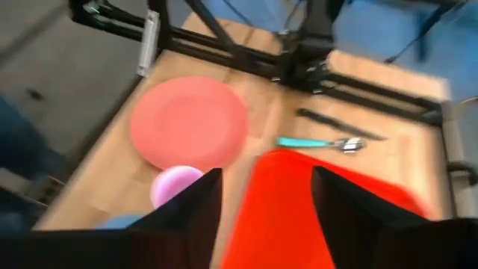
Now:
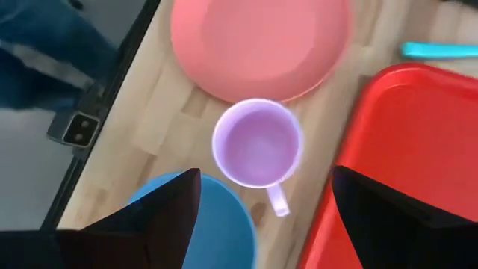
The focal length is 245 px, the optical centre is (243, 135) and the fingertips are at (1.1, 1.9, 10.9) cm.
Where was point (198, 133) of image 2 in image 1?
[142, 194]
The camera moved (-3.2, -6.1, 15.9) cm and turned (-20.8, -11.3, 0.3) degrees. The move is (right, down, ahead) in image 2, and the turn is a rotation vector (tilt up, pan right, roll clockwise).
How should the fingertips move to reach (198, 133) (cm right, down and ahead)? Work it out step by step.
In image 1: (142, 194)
Lens distortion: small
Corrected for the turn = (142, 194) rotated by (20.8, 11.3, -0.3) degrees = (197, 103)
Disparity in y = 103 - 133 = -30 px
Pixels from centre = 103 - 135 = -32 px
Depth = (focal length * move down - pixels from centre * move ahead) / disparity = (245 * (-6.1) - (-32) * 15.9) / (-30) = (-1494.5 - (-508.8)) / (-30) = -985.7 / (-30) = 32.9 cm
Right of the camera = (x - centre x) * depth / focal length = (198 - 243) * 32.9 / 245 = -6.0 cm
Down from the camera = (y - centre y) * depth / focal length = (133 - 135) * 32.9 / 245 = -0.3 cm
Offset = (right, down, depth) - fingertips = (-6.0, -0.3, 32.9) - (1.1, 1.9, 10.9) = (-7.1, -2.2, 22.0) cm
Between the fingers? no
